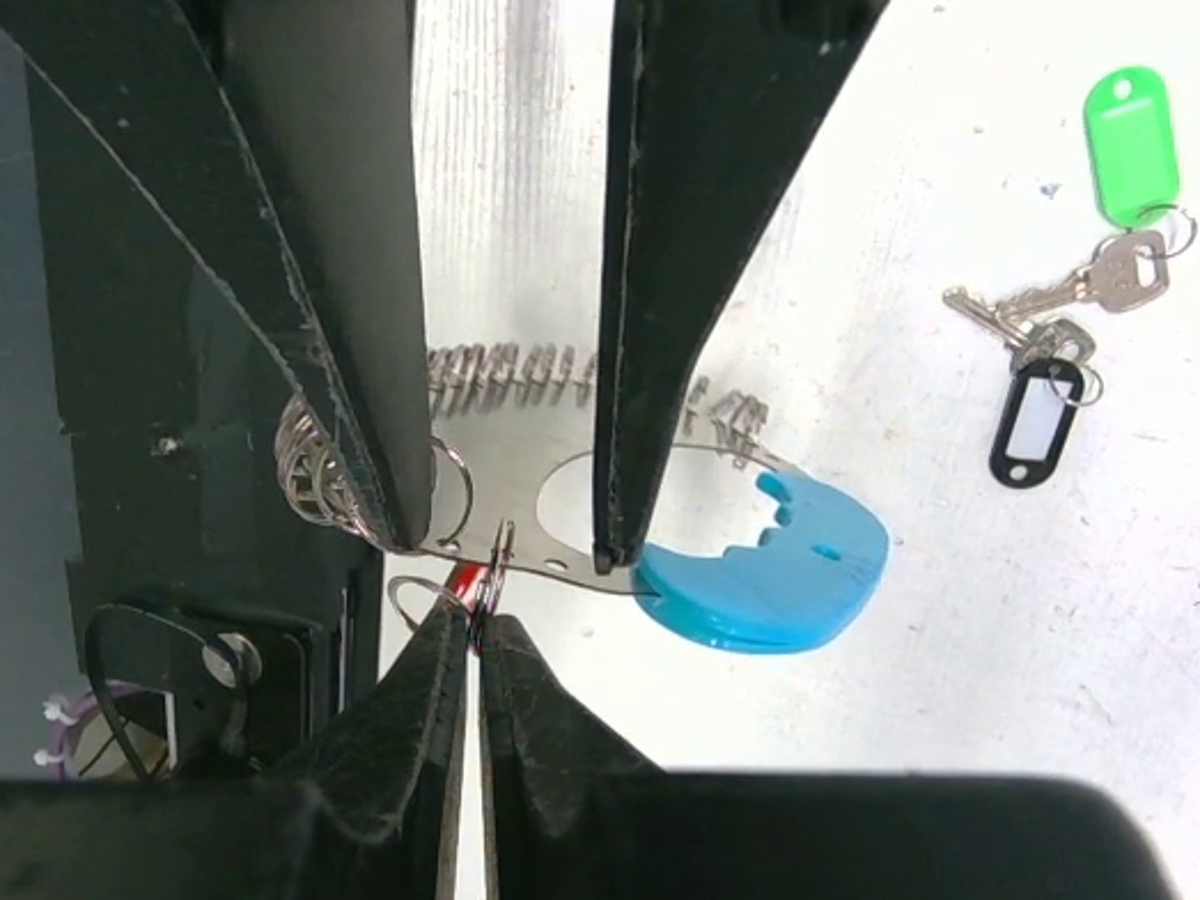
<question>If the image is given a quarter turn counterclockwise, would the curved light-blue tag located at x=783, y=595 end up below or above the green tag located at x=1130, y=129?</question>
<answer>below</answer>
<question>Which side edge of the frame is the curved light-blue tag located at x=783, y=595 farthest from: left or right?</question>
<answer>left</answer>
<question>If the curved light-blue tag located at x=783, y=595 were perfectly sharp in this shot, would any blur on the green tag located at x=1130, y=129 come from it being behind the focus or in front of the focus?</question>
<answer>behind the focus</answer>
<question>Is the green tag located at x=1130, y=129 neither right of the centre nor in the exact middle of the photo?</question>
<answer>no</answer>
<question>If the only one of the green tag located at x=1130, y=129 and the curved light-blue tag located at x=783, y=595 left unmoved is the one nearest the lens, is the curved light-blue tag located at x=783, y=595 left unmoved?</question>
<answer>yes</answer>
